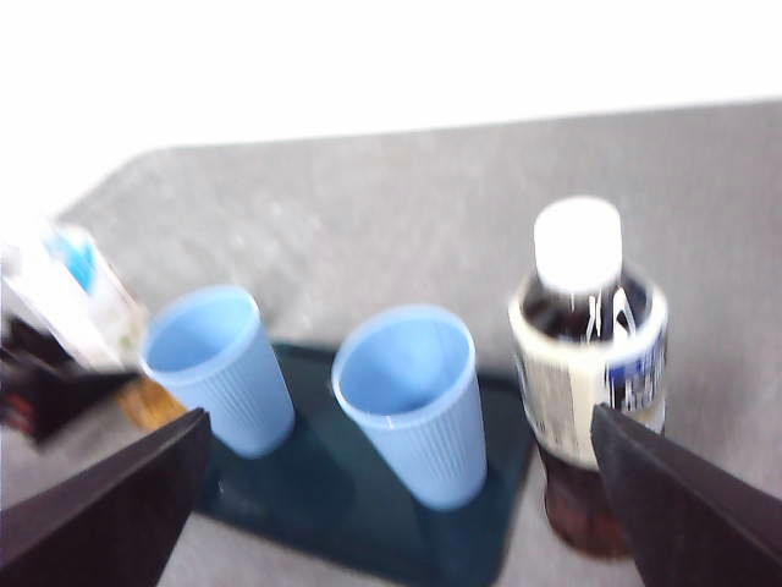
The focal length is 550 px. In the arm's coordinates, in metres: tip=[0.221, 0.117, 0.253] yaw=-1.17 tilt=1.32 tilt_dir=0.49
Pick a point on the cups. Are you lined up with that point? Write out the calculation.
Cups: at (221, 368)
Going straight down, the gripper lands: below the picture
Gap right in the picture ~ -0.156 m
Gap up in the picture ~ 0.171 m
Picture right, in the arm's axes = (cos(yaw), sin(yaw)) = (cos(-1.17), sin(-1.17)) = (0.390, -0.921)
Picture up, in the arm's axes = (-sin(yaw), cos(yaw)) = (0.921, 0.390)
Move = gap right * picture right + gap up * picture up = -0.156 * (0.390, -0.921) + 0.171 * (0.921, 0.390) = (0.097, 0.210) m
New position = tip + move = (0.221, 0.117) + (0.097, 0.210) = (0.318, 0.327) m
Distance to move = sqrt(0.097**2 + 0.210**2) = 0.231 m
Lined up (within 0.02 m)? 0.231 >= 0.02, so no
